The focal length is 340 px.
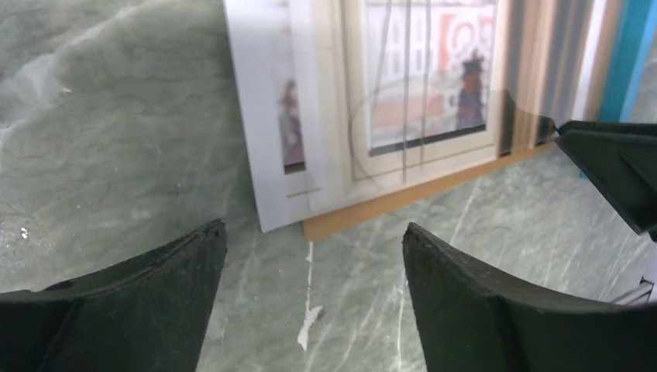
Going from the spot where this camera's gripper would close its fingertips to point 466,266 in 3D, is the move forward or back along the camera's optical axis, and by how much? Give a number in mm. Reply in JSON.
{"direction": "back", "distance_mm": 56}

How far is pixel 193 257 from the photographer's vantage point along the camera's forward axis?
0.369ft

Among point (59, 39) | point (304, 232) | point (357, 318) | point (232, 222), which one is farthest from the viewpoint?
point (357, 318)

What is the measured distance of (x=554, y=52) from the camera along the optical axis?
0.252 metres

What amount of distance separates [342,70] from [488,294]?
12.8 centimetres

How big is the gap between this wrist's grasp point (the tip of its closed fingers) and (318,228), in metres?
0.042

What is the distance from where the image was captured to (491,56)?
0.218m

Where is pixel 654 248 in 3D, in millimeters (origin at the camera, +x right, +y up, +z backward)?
(511, -94, -517)

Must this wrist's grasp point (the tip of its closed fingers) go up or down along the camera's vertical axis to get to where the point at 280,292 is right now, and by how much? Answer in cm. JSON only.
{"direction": "down", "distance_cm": 4.3}

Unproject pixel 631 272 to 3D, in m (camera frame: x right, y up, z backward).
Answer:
(0.455, -0.126, -0.495)

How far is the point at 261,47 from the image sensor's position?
14.6cm

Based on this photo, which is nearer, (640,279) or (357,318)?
(357,318)

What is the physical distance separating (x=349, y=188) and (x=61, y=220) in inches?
5.25

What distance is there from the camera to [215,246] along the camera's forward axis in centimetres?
13.5

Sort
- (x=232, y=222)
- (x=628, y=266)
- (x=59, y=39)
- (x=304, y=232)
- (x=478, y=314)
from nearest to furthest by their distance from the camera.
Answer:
(x=478, y=314)
(x=59, y=39)
(x=232, y=222)
(x=304, y=232)
(x=628, y=266)

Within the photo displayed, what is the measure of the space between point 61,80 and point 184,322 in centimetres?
9.7

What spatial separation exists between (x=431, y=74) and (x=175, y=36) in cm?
13.8

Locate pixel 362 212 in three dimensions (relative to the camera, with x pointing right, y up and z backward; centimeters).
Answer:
(2.2, -1.5, -20.3)

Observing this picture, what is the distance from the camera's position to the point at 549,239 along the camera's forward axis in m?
0.337

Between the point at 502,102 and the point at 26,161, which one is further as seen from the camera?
the point at 502,102

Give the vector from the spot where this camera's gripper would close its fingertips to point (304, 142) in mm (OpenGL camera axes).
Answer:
(-6, 40, -19)

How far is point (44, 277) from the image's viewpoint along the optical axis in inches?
5.28

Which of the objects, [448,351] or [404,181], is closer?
[448,351]

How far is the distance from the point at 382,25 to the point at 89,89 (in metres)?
0.135

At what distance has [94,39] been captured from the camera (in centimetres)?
12.1

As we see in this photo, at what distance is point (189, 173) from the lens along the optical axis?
151mm

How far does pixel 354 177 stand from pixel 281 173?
0.045 meters
